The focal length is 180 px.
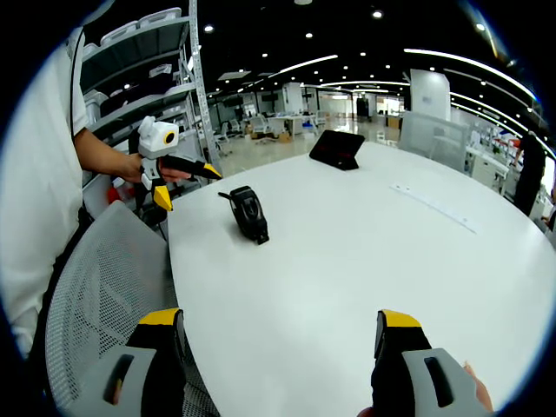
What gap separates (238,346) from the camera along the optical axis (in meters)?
0.176

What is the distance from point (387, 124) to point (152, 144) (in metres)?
5.802

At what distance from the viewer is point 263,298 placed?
0.231 m

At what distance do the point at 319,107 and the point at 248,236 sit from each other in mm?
5939

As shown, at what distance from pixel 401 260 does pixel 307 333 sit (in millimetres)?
188

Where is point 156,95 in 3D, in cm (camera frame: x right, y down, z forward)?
(-64.8, -65.7, 63.8)

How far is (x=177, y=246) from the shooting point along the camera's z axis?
0.343 meters

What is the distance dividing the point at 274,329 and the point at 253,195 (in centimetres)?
22.4

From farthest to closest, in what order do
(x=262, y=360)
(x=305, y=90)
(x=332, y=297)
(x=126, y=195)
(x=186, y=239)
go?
(x=305, y=90)
(x=126, y=195)
(x=186, y=239)
(x=332, y=297)
(x=262, y=360)

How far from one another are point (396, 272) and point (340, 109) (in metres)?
6.101

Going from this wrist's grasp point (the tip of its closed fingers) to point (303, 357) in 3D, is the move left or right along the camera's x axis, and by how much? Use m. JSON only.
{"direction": "right", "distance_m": 0.022}

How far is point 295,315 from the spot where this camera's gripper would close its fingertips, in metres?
0.099

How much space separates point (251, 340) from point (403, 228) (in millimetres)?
327

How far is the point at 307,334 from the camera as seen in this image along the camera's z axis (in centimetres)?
18.3

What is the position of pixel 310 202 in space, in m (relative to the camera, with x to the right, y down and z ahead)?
(0.070, -0.040, 0.415)

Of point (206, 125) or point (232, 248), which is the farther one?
point (206, 125)

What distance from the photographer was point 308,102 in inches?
193.52

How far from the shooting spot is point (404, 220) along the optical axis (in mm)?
323

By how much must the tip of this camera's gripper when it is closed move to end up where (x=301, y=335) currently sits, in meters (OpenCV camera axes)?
(0.022, 0.072, 0.057)

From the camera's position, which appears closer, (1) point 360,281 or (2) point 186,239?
(1) point 360,281

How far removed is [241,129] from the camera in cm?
493.8

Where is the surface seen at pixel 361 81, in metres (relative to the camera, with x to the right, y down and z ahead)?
(2.612, -4.442, 4.177)

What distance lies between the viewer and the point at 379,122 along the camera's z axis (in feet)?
14.307

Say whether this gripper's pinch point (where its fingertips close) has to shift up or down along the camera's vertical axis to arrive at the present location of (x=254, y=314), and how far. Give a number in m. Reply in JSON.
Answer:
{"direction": "down", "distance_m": 0.059}

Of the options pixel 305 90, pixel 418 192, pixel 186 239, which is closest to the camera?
pixel 186 239

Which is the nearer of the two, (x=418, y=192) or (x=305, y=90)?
(x=418, y=192)

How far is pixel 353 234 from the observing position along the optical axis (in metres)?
0.313
